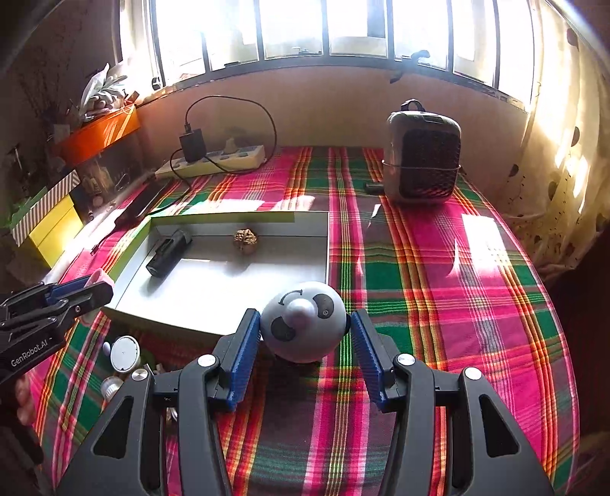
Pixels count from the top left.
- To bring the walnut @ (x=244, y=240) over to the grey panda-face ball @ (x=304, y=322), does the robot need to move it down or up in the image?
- Down.
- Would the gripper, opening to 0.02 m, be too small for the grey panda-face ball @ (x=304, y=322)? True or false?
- True.
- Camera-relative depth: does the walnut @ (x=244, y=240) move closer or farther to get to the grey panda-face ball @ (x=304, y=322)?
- Closer.
